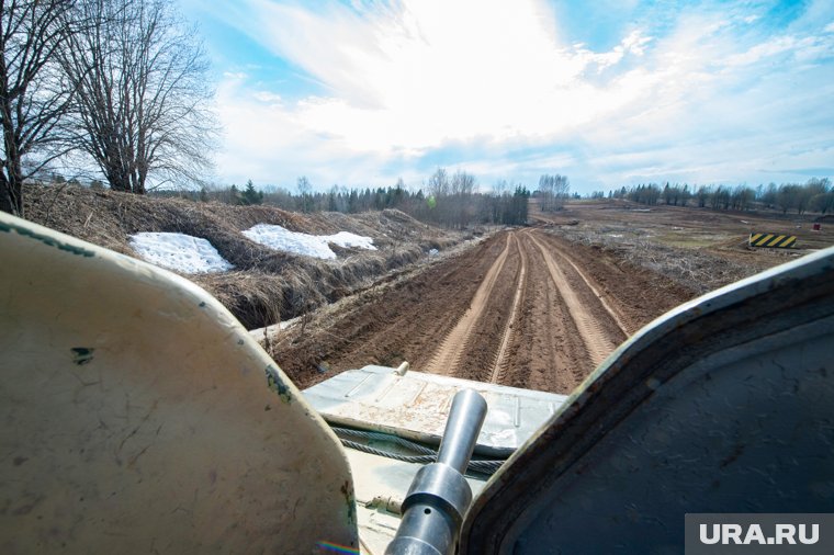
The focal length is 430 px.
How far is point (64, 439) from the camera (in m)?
1.234
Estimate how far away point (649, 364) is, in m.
1.307
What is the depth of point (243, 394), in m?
1.377
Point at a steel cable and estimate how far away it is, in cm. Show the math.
Pixel: (407, 444)
Endpoints: (333, 429), (497, 468)
Apparent size = √((497 − 333)² + (468 − 429)²) = 169 px
Physical size ≈ 85.0 cm
Distance from the camera = focal length × physical size / apparent size = 430 × 85.0 / 169 = 216.3 cm
